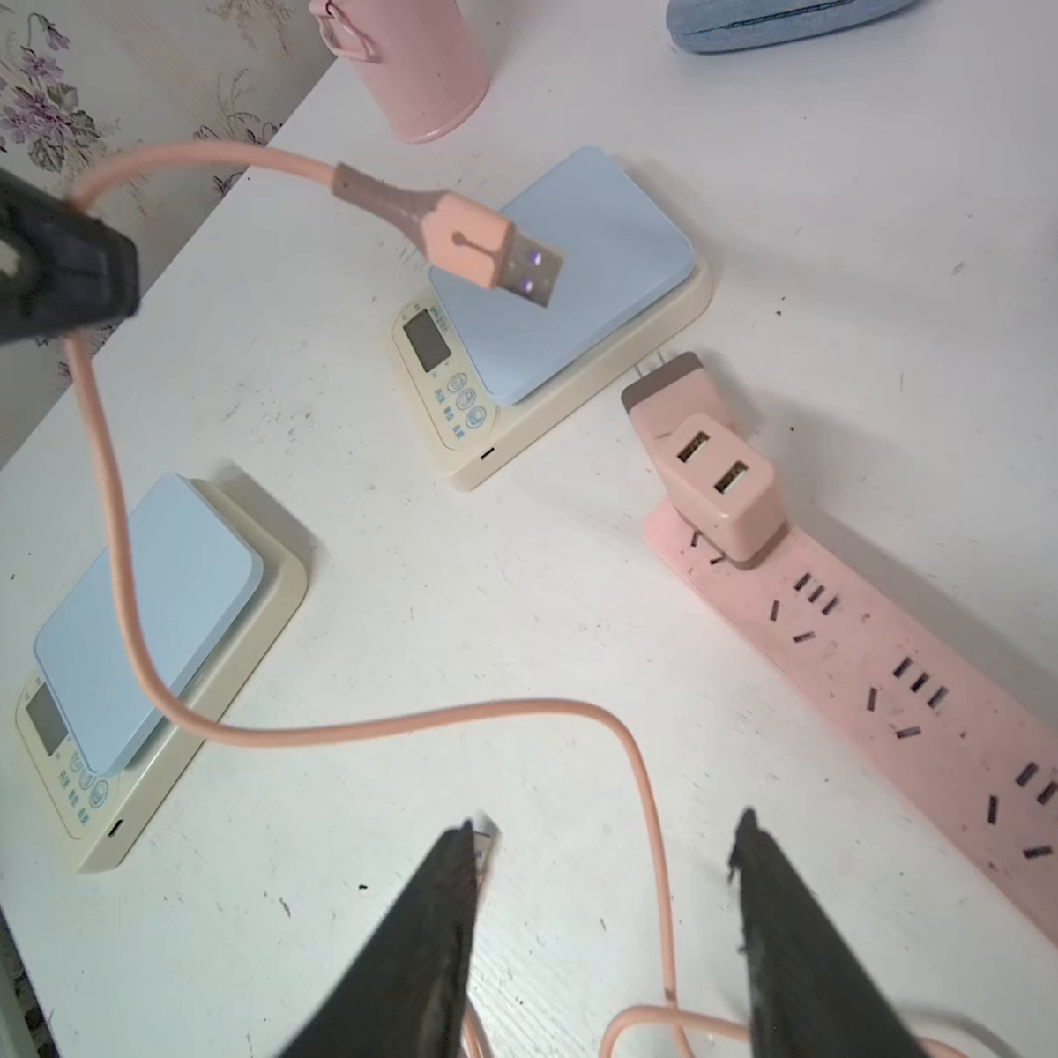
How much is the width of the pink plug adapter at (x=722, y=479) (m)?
0.030 m
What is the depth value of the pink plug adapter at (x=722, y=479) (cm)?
19.7 cm
